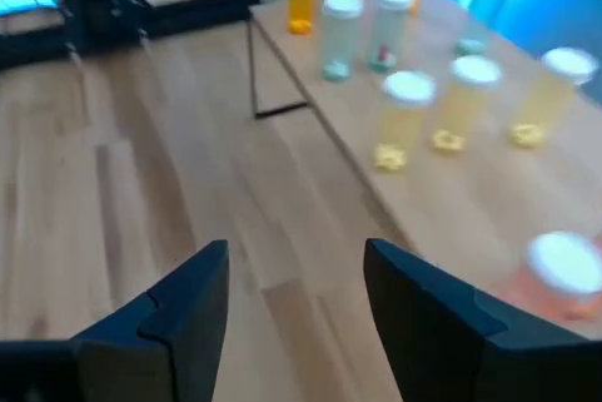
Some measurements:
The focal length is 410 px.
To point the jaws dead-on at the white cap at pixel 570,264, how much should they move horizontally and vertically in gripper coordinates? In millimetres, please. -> right by 105mm, then down by 26mm
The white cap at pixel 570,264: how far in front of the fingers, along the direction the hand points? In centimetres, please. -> 3.7cm
